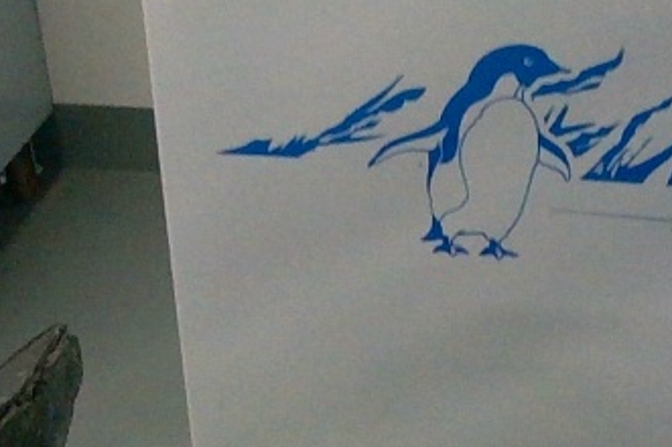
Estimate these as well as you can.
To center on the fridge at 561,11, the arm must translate right.
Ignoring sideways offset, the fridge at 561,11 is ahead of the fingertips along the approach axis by 28.0 centimeters.
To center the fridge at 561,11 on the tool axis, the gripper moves 9.7 centimeters right and 4.4 centimeters down.
